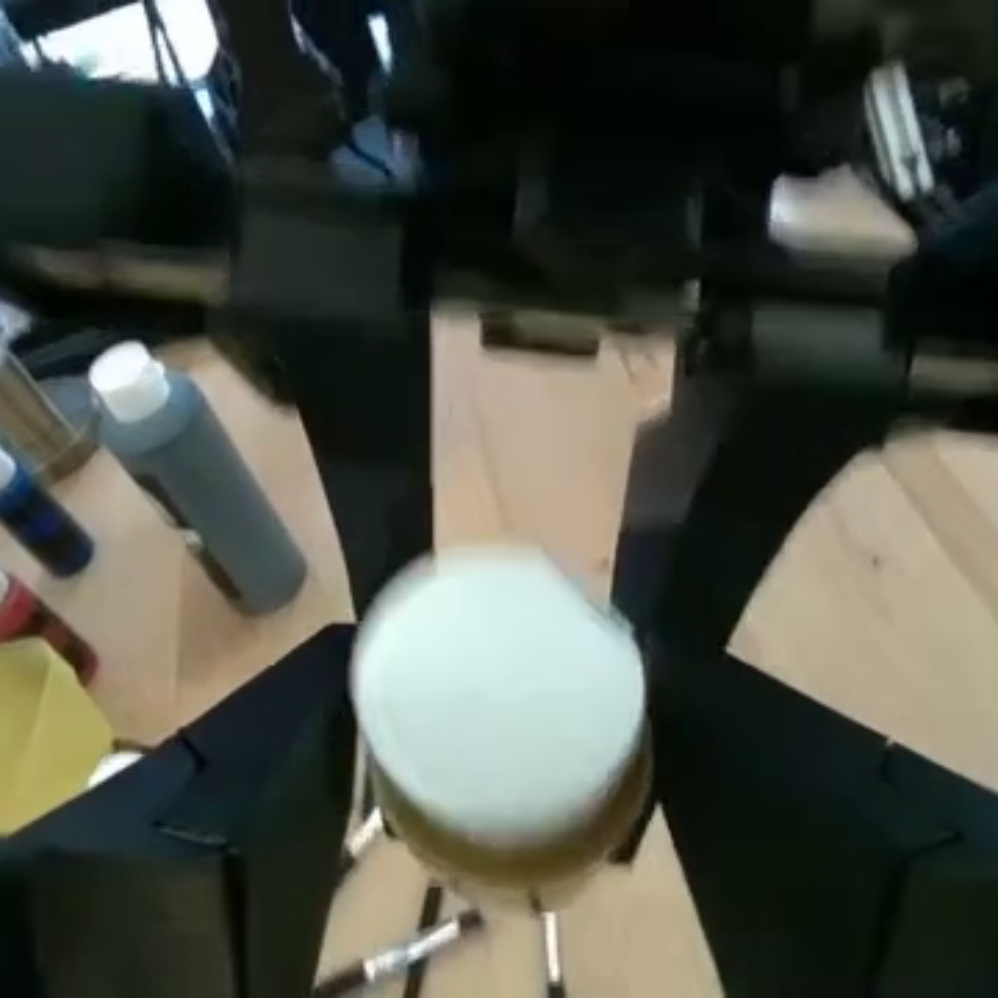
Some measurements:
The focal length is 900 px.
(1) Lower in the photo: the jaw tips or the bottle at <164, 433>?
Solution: The jaw tips
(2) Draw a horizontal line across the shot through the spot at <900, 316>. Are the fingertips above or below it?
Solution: Below
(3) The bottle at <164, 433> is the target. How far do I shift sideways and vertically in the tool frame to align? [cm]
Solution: Left 12.0 centimeters, down 4.8 centimeters
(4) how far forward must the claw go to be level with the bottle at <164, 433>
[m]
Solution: Approximately 0.281 meters
